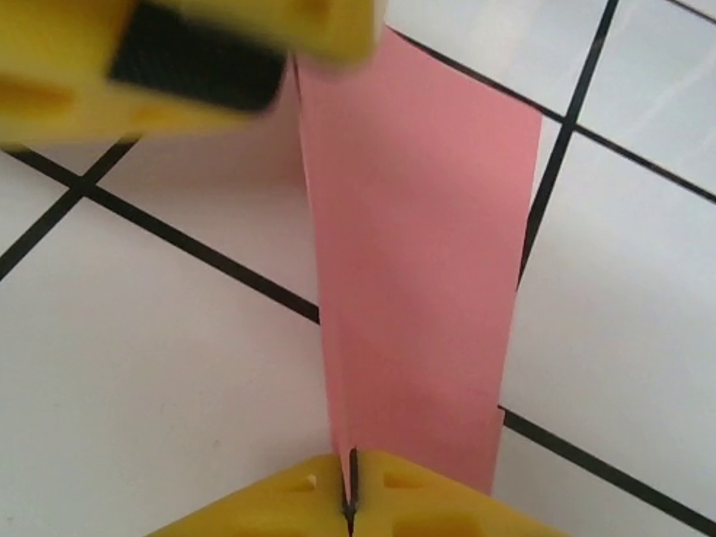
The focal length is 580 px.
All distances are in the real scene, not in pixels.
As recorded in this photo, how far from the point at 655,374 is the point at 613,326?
0.01 m

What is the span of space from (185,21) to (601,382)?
12.4cm

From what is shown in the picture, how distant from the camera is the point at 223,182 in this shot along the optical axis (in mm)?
140

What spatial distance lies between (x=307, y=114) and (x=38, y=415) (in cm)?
9.8

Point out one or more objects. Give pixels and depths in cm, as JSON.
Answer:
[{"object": "folded pink paper", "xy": [419, 256], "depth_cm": 14.2}, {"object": "white tiled worktop", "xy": [92, 400], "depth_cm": 10.8}]

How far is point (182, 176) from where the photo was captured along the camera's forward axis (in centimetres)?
13.8

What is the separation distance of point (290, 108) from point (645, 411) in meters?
0.12

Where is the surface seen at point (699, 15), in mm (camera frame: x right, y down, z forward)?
(137, -102, 235)

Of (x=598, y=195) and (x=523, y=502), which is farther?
(x=598, y=195)

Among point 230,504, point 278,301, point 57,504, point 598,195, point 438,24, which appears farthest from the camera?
point 438,24

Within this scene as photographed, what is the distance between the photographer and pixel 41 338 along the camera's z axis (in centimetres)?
11.1

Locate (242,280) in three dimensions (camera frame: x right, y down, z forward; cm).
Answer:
(-2.6, 0.3, 12.8)

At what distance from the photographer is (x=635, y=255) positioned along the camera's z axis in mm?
160

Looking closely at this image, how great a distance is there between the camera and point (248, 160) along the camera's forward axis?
14.5 cm

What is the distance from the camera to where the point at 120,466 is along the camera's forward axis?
0.339 ft

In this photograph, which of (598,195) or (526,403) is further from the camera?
(598,195)

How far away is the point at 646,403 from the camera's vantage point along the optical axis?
0.449ft

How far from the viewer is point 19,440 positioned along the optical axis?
10.2cm
